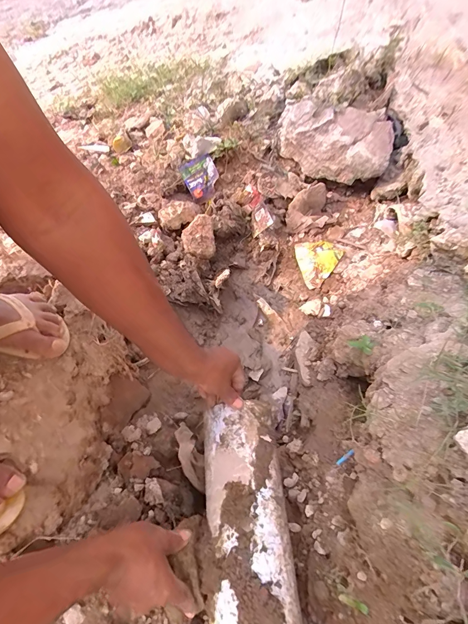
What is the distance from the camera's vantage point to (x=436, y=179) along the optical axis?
0.615 m

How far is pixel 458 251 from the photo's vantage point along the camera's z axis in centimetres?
52.2

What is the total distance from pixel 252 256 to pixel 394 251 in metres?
0.318

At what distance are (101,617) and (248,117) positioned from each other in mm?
960

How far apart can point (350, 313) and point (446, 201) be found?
0.869ft

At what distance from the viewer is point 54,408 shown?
506mm

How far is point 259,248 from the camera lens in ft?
2.594

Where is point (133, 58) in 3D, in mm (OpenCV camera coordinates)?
(-375, -945, 1214)

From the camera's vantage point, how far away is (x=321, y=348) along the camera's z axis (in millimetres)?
626

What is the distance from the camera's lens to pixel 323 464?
0.557 meters

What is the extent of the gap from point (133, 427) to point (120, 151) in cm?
64.6

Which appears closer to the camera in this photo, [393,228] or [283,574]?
[283,574]

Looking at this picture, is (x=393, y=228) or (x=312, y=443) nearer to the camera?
(x=312, y=443)

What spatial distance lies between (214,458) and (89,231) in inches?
14.23

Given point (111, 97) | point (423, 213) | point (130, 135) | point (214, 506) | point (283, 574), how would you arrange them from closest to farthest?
point (283, 574)
point (214, 506)
point (423, 213)
point (130, 135)
point (111, 97)

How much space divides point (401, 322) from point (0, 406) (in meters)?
0.607

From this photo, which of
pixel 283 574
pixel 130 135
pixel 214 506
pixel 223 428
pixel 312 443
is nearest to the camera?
pixel 283 574

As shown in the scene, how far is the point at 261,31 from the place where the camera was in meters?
0.947

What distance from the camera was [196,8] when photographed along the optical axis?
119.7 centimetres

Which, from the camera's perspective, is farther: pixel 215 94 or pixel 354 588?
pixel 215 94

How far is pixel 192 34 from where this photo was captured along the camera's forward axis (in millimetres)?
1154

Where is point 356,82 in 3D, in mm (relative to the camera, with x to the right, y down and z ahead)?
(245, -461, 653)

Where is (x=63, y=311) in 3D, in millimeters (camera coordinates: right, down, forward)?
(-284, 0, 541)
